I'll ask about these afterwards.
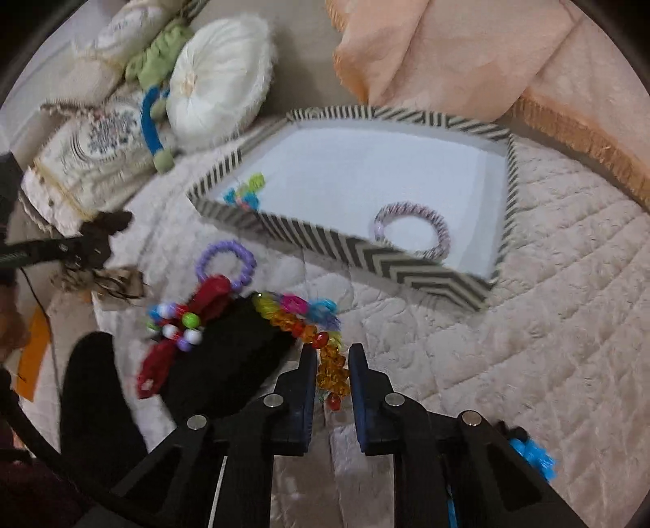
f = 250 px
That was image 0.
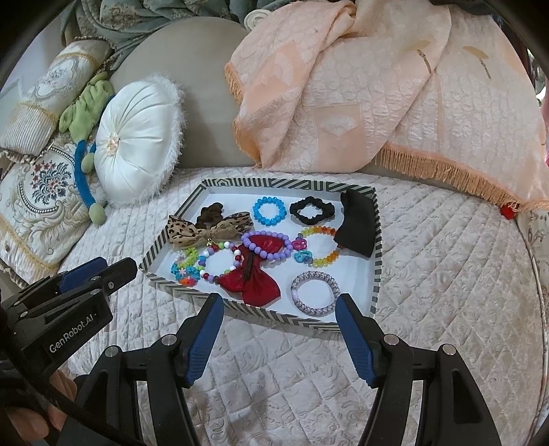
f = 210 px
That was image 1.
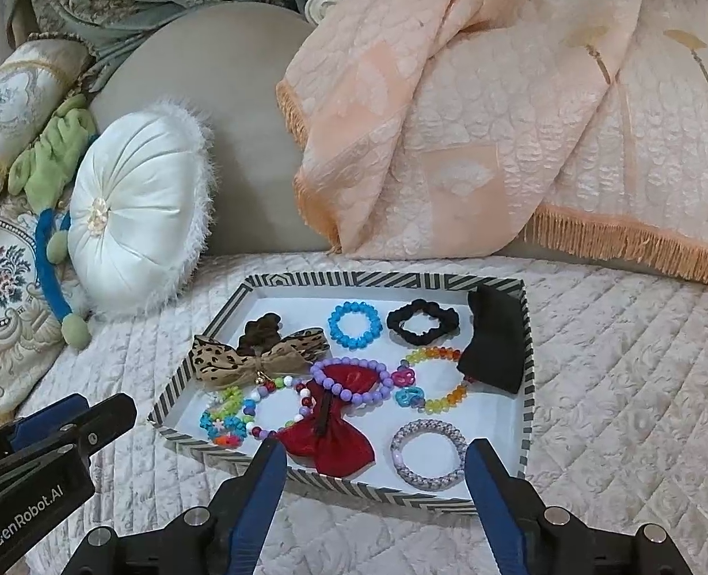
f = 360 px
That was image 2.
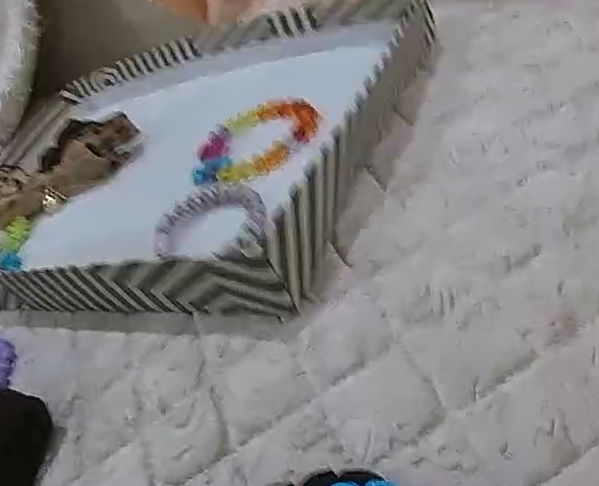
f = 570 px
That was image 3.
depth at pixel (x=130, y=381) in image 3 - 22.6cm
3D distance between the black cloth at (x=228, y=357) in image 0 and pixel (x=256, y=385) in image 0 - 2.4cm
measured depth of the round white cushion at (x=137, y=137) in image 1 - 38.6cm
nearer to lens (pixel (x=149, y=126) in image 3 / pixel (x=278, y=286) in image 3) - Pixel (x=278, y=286) in image 3
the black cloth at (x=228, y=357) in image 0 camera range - 12.7cm
